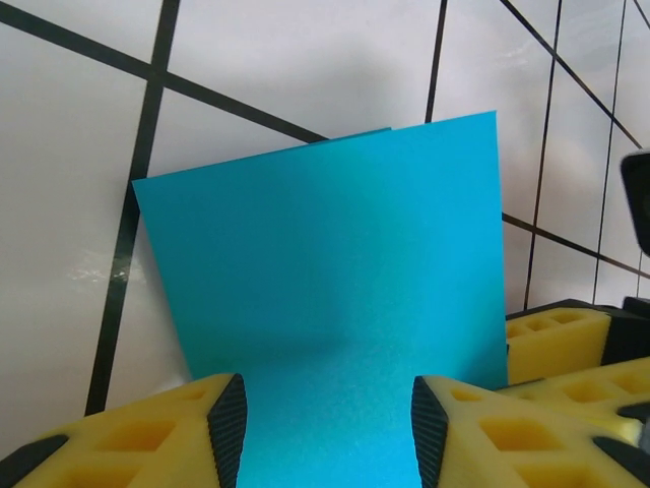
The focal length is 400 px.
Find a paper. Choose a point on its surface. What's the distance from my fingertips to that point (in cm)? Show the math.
Where the fingertips would meet: pixel (329, 392), depth ≈ 9.4 cm
Paper: pixel (332, 269), depth ≈ 10.1 cm
Forward = object depth - fingertip depth = 10.1 - 9.4 = 0.7 cm
Right of the fingertips ≈ 0.1 cm
Down from the fingertips ≈ -2.8 cm
Distance = √(forward² + right² + down²) = √(0.7² + 0.1² + (-2.8)²) = 2.9 cm
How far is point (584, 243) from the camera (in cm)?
26.1
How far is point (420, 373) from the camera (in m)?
0.119
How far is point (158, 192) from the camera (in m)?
0.089
